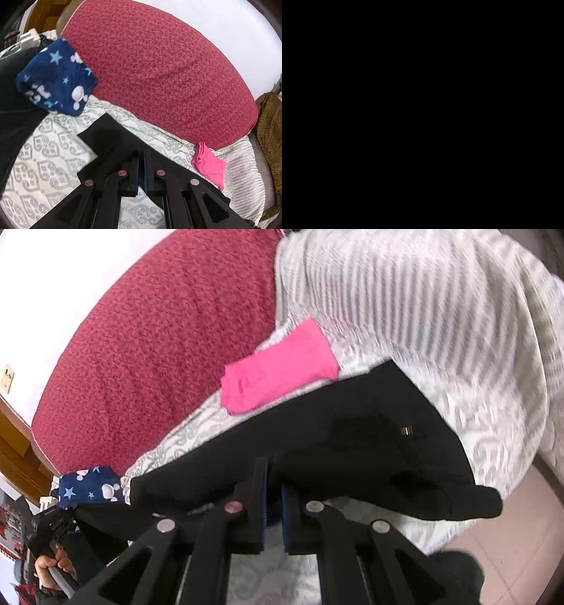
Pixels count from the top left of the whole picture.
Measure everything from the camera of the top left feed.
Pixel (150, 72) further away than pixel (165, 111)? Reply YES or NO.
Answer: NO.
what is distance of the pants at (112, 141) to the camera
Report lengths in inches.
Answer: 13 inches.
From where this photo was taken, how far away is pixel (178, 65)? Report lengths in inches.
Answer: 13 inches.
need distance the pants at (112, 141) to pixel (178, 65)
Report lengths in inches.
Answer: 14 inches.
pixel (169, 188) further than 1 inch from cam
Reply YES or NO.
Answer: YES.
How much distance separates the camera from pixel (134, 63)? Report lengths in inches.
Answer: 14 inches.
distance from camera to pixel (67, 164)? Report lengths in inches.
Answer: 9 inches.
